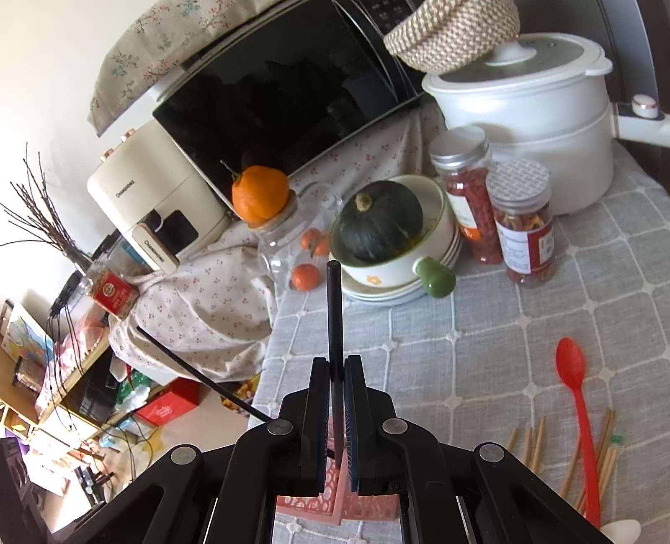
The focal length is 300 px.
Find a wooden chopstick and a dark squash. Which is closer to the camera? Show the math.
Wooden chopstick: pixel (543, 420), depth ≈ 18.6 cm
Dark squash: pixel (382, 218), depth ≈ 31.1 cm
Depths: 18.6 < 31.1
Closer to the camera: wooden chopstick
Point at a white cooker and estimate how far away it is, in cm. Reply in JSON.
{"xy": [538, 97], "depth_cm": 19.1}
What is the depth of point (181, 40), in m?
0.293
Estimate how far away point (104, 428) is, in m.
0.736
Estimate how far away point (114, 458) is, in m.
0.937
